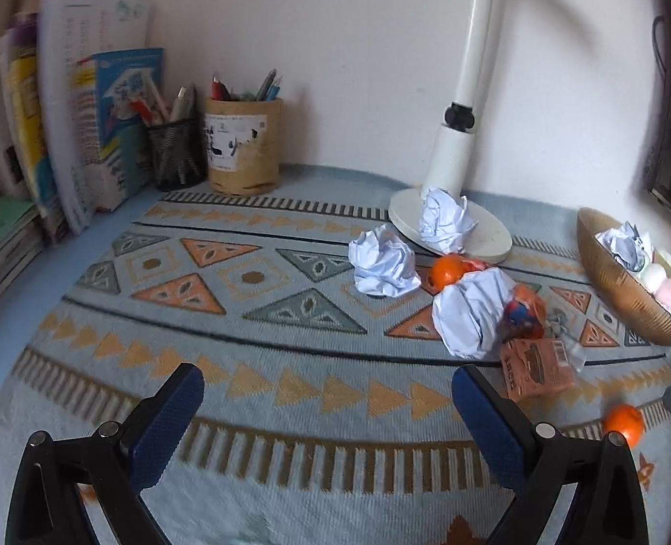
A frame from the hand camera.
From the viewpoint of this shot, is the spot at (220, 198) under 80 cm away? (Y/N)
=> Y.
